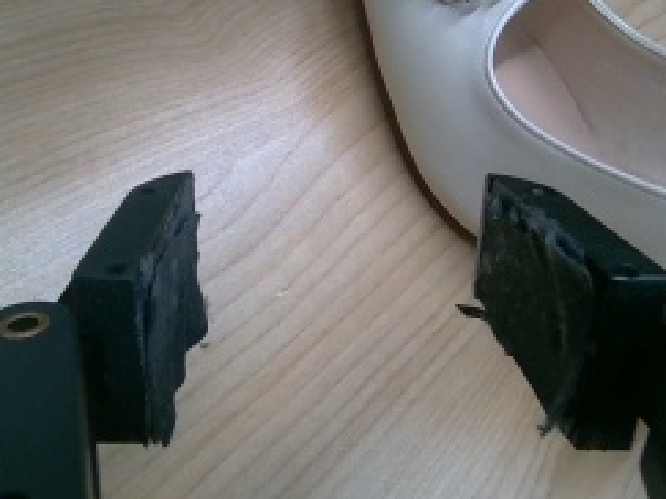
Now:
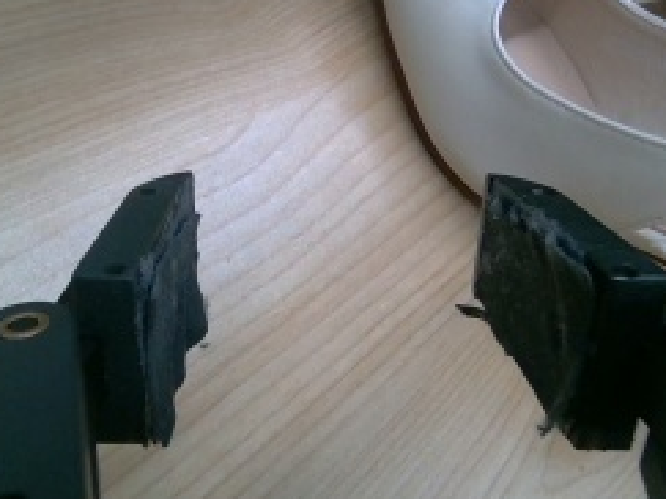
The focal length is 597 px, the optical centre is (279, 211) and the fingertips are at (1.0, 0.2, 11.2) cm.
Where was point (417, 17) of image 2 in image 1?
[406, 48]
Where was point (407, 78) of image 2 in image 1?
[395, 109]
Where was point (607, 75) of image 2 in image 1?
[602, 99]
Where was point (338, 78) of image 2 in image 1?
[323, 112]
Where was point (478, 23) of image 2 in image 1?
[470, 56]
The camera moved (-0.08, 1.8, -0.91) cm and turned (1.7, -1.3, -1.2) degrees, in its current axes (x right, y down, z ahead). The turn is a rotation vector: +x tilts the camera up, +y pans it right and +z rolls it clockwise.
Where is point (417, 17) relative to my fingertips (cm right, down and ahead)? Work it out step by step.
Same point in image 1: (406, 48)
Lens distortion: small
Without the rotation = (406, 48) rotated by (-1.7, 1.3, 1.2) degrees = (422, 69)
Disparity in y = 69 - 17 = 52 px
Pixels from centre = 69 - 211 = -142 px
Depth = (focal length * move down - pixels from centre * move ahead) / disparity = (597 * 1.8 - (-142) * (-0.91)) / 52 = (1074.6 - 129.22) / 52 = 945.38 / 52 = 18.2 cm
Right of the camera = (x - centre x) * depth / focal length = (417 - 279) * 18.2 / 597 = 4.2 cm
Down from the camera = (y - centre y) * depth / focal length = (17 - 211) * 18.2 / 597 = -5.9 cm
Offset = (right, down, depth) - fingertips = (4.2, -5.9, 18.2) - (1.0, 0.2, 11.2) = (3.2, -6.1, 7.0) cm
Between the fingers? no
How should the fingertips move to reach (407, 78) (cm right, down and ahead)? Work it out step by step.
Same point in image 1: (395, 109)
Lens distortion: small
Without the rotation = (395, 109) rotated by (-1.7, 1.3, 1.2) degrees = (410, 129)
Disparity in y = 129 - 78 = 51 px
Pixels from centre = 129 - 211 = -82 px
Depth = (focal length * move down - pixels from centre * move ahead) / disparity = (597 * 1.8 - (-82) * (-0.91)) / 51 = (1074.6 - 74.62) / 51 = 999.98 / 51 = 19.6 cm
Right of the camera = (x - centre x) * depth / focal length = (407 - 279) * 19.6 / 597 = 4.2 cm
Down from the camera = (y - centre y) * depth / focal length = (78 - 211) * 19.6 / 597 = -4.4 cm
Offset = (right, down, depth) - fingertips = (4.2, -4.4, 19.6) - (1.0, 0.2, 11.2) = (3.2, -4.6, 8.4) cm
Between the fingers? no
